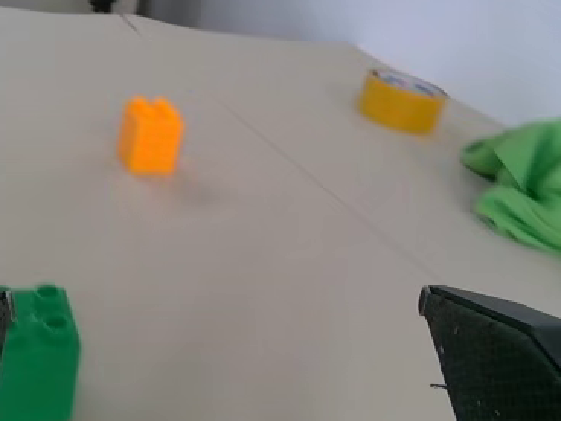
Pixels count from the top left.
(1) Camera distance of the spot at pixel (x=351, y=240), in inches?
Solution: 15.5 inches
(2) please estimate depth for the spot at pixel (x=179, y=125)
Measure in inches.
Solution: 15.3 inches
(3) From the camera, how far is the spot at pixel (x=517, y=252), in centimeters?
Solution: 46.2 centimeters
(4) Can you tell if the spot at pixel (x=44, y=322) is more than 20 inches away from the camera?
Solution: Nope
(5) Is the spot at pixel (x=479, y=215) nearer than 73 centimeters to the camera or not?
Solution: Yep
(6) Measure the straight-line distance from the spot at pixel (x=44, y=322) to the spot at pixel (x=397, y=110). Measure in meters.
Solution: 0.532 meters
